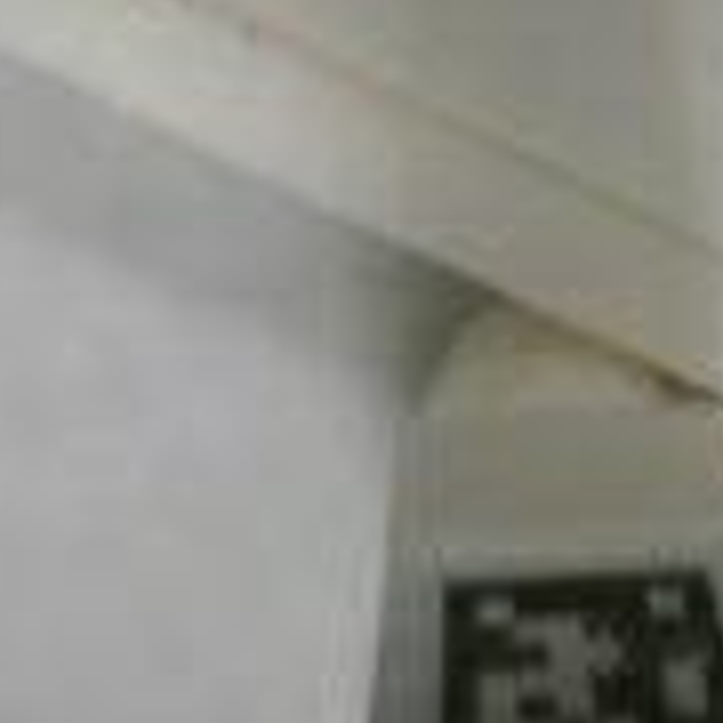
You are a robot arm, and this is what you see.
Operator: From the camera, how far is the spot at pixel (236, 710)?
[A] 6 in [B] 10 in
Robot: A
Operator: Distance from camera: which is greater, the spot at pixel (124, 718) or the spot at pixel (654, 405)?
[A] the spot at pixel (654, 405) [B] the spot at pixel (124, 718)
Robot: B
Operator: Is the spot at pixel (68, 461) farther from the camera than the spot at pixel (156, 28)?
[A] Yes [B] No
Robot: A
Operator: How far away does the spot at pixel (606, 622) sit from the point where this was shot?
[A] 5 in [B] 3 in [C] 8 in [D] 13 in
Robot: B
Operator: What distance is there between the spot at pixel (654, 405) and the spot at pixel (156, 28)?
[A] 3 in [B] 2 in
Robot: B
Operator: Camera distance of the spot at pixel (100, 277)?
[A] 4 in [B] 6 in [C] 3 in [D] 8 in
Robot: B
